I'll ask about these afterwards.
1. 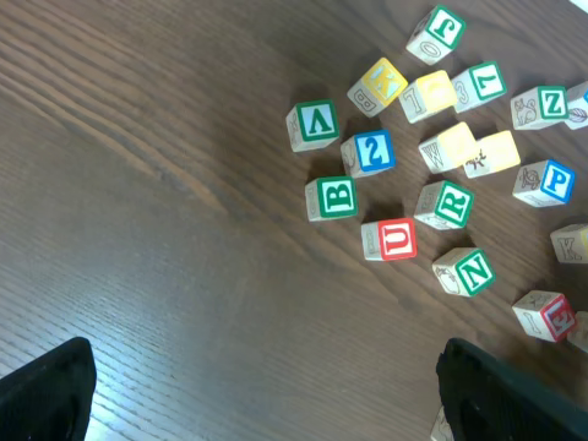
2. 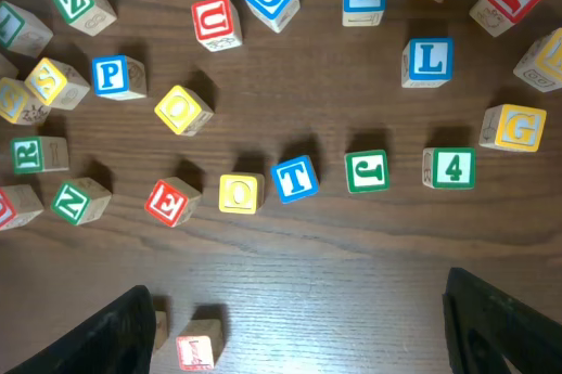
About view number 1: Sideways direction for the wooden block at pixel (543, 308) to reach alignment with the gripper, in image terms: left.
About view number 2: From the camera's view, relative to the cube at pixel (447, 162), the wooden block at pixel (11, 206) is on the left.
